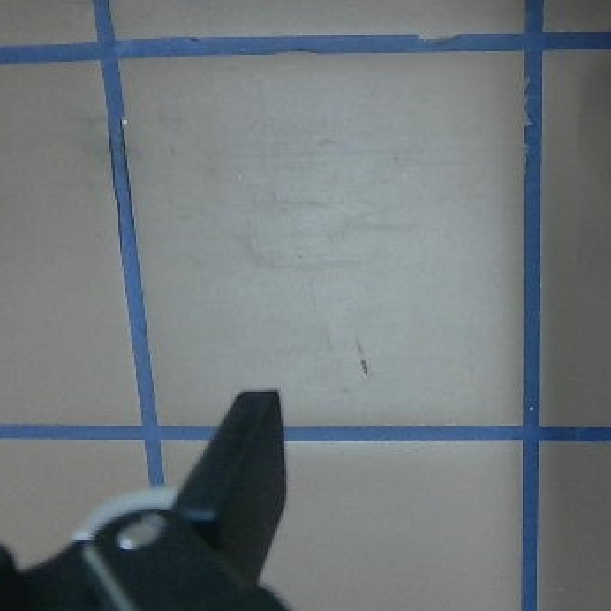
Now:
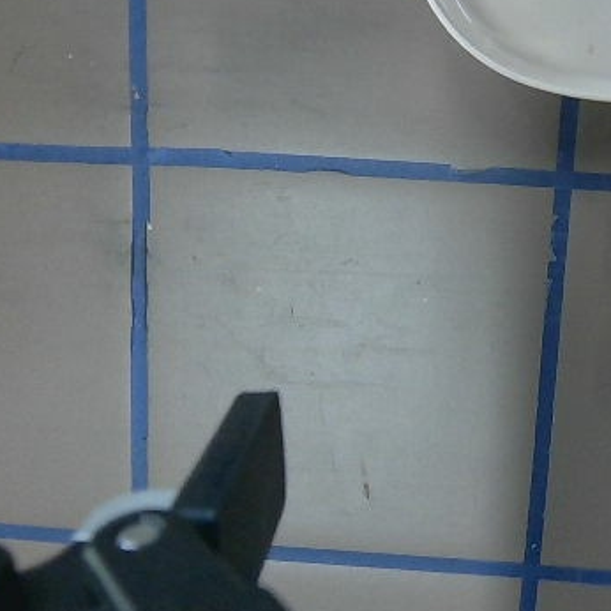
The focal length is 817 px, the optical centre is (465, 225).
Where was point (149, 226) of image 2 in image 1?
[124, 121]
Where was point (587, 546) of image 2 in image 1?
[583, 405]
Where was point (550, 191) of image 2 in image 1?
[520, 54]
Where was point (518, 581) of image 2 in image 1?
[519, 444]
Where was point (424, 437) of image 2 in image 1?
[415, 310]
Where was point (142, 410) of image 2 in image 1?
[137, 304]
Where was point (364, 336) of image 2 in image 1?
[348, 215]
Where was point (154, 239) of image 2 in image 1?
[131, 133]
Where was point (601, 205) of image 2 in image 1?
[573, 64]
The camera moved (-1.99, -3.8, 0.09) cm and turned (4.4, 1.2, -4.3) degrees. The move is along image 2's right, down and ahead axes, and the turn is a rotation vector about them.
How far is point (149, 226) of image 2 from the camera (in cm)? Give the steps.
In image 1: (124, 121)
Lens distortion: small
Corrected for the turn = (124, 121) rotated by (-4.4, -1.2, 4.3) degrees = (113, 158)
Disparity in y = 158 - 226 = -68 px
Pixels from centre = 158 - 225 = -67 px
Depth = (focal length × move down - pixels from centre × move ahead) / disparity = (817 × (-3.8) - (-67) × 0.09) / (-68) = (-3104.6 - (-6.03)) / (-68) = -3098.57 / (-68) = 45.6 cm
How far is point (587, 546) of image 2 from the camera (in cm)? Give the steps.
In image 1: (583, 405)
Lens distortion: small
Corrected for the turn = (583, 405) rotated by (-4.4, -1.2, 4.3) degrees = (551, 479)
Disparity in y = 479 - 546 = -67 px
Pixels from centre = 479 - 225 = 254 px
Depth = (focal length × move down - pixels from centre × move ahead) / disparity = (817 × (-3.8) - 254 × 0.09) / (-67) = (-3104.6 - 22.86) / (-67) = -3127.46 / (-67) = 46.7 cm
